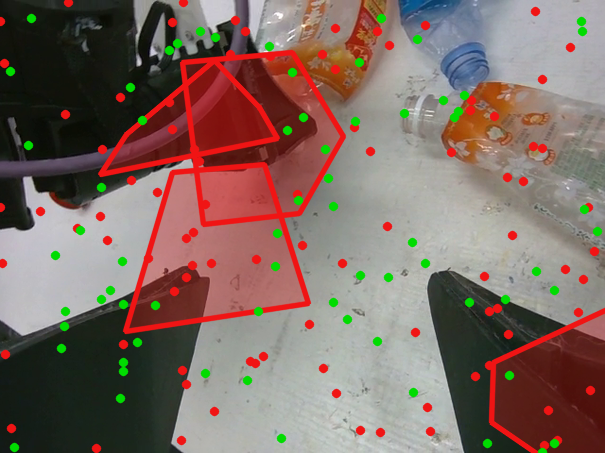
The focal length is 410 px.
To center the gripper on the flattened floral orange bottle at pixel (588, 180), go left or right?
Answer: Right.
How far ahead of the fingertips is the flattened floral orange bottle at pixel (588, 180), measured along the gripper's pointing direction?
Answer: 3.2 inches.
